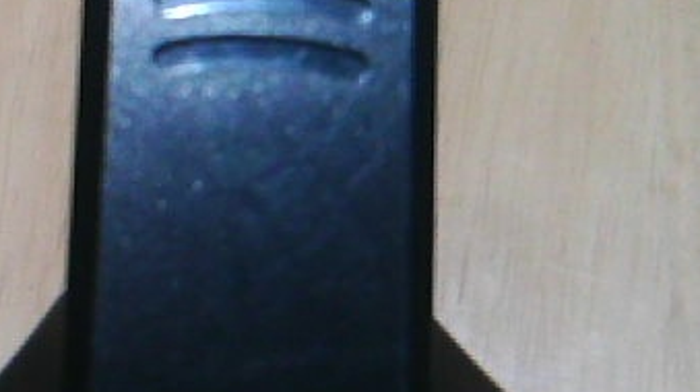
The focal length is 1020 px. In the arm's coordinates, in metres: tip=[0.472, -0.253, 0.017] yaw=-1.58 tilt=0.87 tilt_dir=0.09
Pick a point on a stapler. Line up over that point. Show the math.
Stapler: at (257, 128)
Spot straight below the gripper: (240, 363)
Gap right in the image ≈ 0.006 m
Gap up in the image ≈ 0.006 m
Image right, in the arm's axes = (cos(yaw), sin(yaw)) = (cos(-1.58), sin(-1.58)) = (-0.009, -1.000)
Image up, in the arm's axes = (-sin(yaw), cos(yaw)) = (1.000, -0.009)
Move = gap right * image right + gap up * image up = 0.006 * (-0.009, -1.000) + 0.006 * (1.000, -0.009) = (0.006, -0.006) m
New position = tip + move = (0.472, -0.253) + (0.006, -0.006) = (0.478, -0.259) m
Distance to move = sqrt(0.006^2 + (-0.006)^2) = 0.008 m
Lined up already (within 0.02 m)? 0.008 < 0.02, so yes
